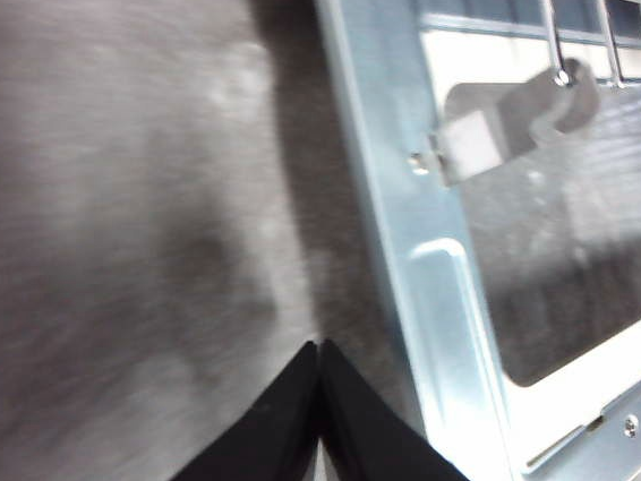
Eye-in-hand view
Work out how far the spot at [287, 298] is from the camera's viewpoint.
around 153 mm
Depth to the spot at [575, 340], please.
around 231 mm
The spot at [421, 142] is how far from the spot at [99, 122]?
around 83 mm
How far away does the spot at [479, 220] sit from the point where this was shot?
around 207 mm
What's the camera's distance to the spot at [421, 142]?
around 133 mm
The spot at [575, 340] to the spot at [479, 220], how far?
around 76 mm
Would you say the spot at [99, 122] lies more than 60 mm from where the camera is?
yep
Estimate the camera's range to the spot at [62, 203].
around 123 mm
